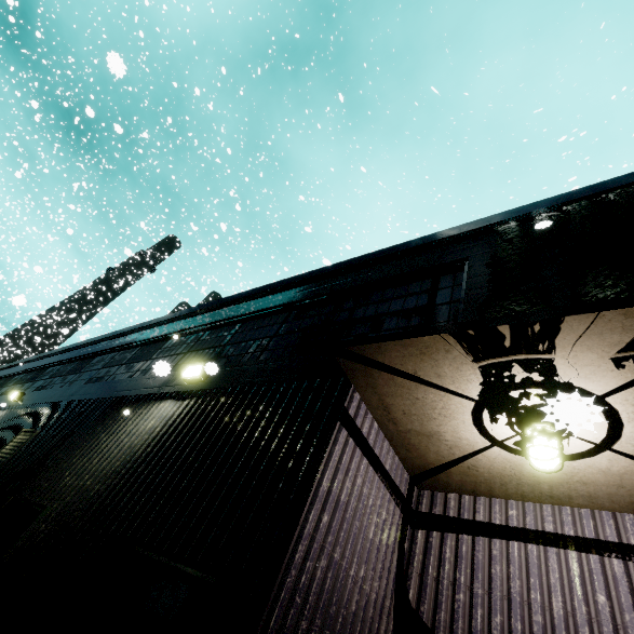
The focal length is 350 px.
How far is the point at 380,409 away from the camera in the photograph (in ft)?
12.1

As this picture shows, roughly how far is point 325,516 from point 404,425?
1.30 metres

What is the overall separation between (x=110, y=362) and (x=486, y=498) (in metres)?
9.34

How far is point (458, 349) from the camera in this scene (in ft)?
9.15

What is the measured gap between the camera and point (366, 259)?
5.72 m

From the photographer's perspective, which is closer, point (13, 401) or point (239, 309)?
point (239, 309)

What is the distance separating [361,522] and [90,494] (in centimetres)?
347

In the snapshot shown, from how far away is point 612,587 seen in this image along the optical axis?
2.93 meters

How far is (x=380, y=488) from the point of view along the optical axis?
3682mm

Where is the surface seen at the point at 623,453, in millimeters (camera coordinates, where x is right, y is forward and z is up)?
(2546, 2829, -1134)

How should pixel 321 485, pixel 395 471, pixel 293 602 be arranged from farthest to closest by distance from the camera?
1. pixel 395 471
2. pixel 321 485
3. pixel 293 602

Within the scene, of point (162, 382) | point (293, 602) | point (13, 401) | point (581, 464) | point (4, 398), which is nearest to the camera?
point (293, 602)

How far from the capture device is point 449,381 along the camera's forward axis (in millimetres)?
3048

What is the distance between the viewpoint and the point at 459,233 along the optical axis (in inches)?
192

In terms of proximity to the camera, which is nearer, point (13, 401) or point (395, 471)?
point (395, 471)

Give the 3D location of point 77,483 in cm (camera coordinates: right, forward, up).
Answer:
(-328, 473, -229)

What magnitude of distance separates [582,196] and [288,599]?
5062mm

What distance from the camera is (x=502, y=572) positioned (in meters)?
3.37

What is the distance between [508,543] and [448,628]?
100 cm

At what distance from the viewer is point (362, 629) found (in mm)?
3006

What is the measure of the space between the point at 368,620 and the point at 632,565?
7.80 feet

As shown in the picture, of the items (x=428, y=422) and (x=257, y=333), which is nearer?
(x=428, y=422)

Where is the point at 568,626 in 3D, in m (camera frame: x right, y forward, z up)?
(2.14, 2.87, -2.64)
